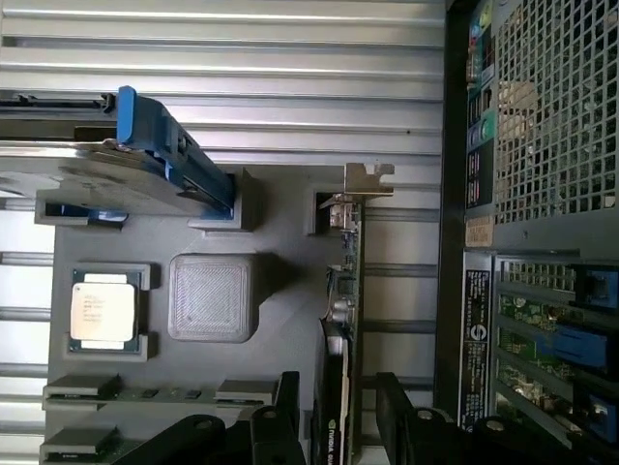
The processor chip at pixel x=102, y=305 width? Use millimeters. ~43 millimeters
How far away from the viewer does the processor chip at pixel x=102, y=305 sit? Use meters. ~0.249 meters
